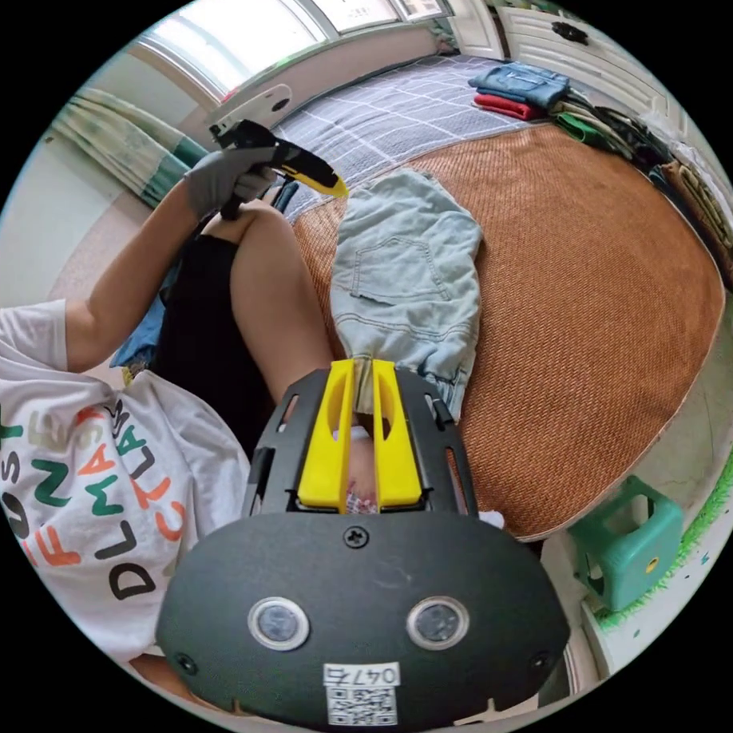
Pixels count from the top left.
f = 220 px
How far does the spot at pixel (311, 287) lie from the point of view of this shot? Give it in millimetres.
I'd say 326mm.
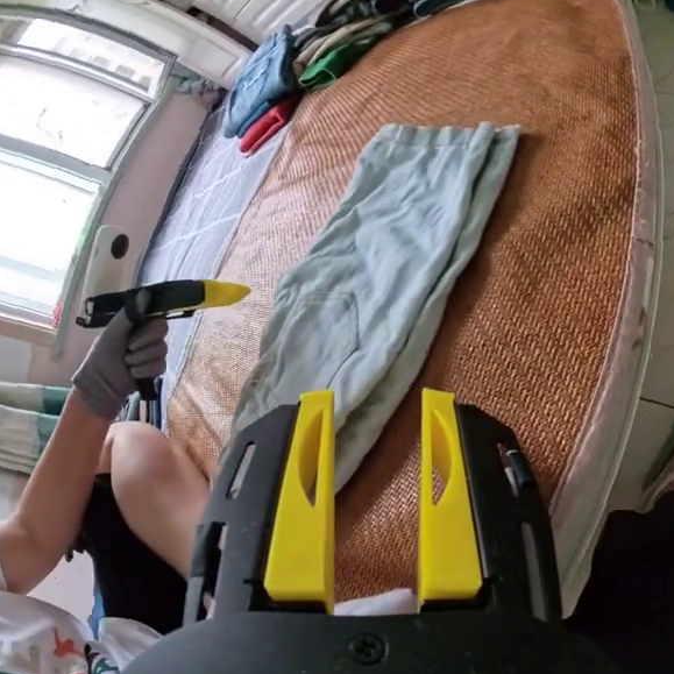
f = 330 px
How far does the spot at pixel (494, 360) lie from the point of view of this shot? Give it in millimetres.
I'd say 183mm.
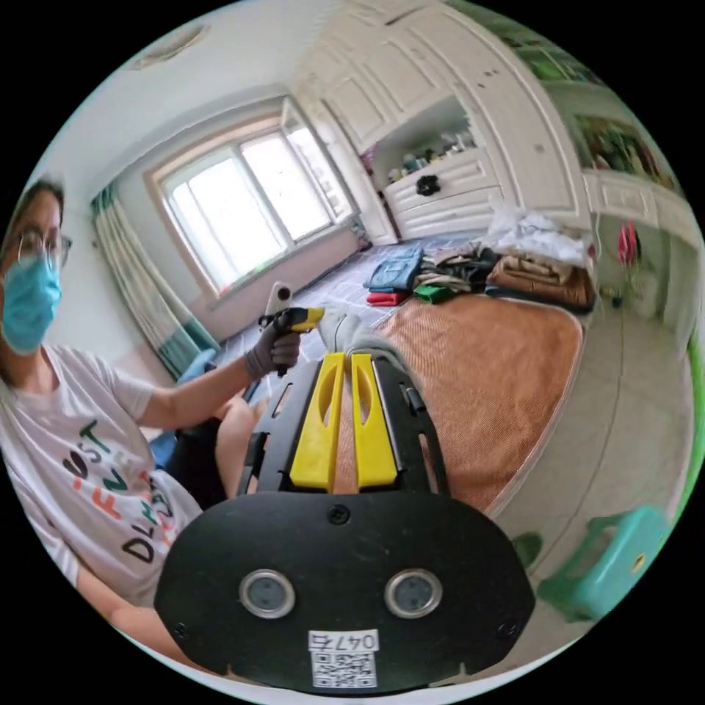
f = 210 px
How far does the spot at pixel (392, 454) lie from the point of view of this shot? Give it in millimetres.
I'd say 67mm.
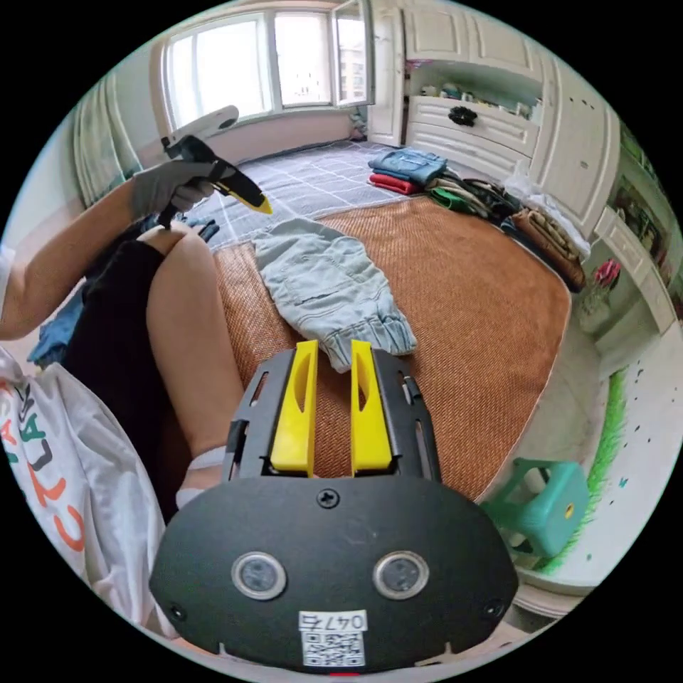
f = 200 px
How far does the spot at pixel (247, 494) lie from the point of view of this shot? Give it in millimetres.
I'd say 43mm.
